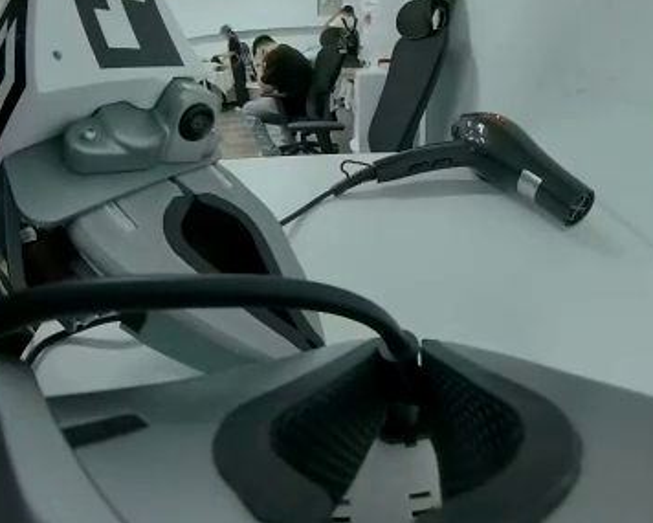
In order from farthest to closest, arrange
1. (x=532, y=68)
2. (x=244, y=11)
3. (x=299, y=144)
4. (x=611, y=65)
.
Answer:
1. (x=244, y=11)
2. (x=299, y=144)
3. (x=532, y=68)
4. (x=611, y=65)

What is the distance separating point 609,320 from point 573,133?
0.296 m

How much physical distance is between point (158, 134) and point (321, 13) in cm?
496.0

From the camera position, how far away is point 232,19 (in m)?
3.470

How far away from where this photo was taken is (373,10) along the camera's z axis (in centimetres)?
89.9

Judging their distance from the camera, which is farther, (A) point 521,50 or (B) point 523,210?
(A) point 521,50

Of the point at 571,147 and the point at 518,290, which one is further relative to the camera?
the point at 571,147

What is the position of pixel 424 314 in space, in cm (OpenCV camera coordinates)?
(6.5, 3.8, 18.1)

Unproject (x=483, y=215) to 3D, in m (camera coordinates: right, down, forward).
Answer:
(0.164, -0.045, 0.258)

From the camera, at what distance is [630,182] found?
181mm

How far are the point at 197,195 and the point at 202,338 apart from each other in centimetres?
6.2

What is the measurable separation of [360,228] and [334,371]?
19.4 cm

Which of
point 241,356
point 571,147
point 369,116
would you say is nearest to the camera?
point 241,356

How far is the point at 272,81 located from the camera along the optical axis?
183.9 centimetres

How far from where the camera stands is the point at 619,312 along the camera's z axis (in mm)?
135

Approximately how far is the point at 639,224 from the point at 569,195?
0.376ft

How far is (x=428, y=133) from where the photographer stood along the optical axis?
938 millimetres

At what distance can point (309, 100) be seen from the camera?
1.963 metres

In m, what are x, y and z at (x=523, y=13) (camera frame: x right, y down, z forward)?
(0.328, -0.445, 0.285)

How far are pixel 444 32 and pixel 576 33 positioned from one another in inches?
16.77

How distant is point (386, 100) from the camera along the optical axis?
2.981 ft

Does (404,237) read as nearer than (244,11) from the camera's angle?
Yes

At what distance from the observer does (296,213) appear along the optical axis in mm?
298
